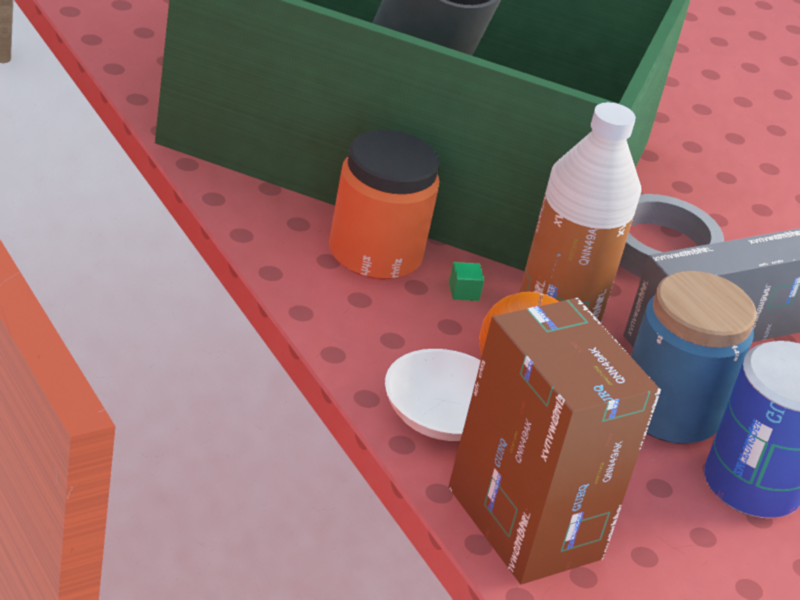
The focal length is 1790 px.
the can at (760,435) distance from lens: 1.23 metres
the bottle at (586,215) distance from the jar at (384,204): 0.16 metres
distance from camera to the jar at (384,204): 1.37 metres
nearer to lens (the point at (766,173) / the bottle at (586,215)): The bottle at (586,215)
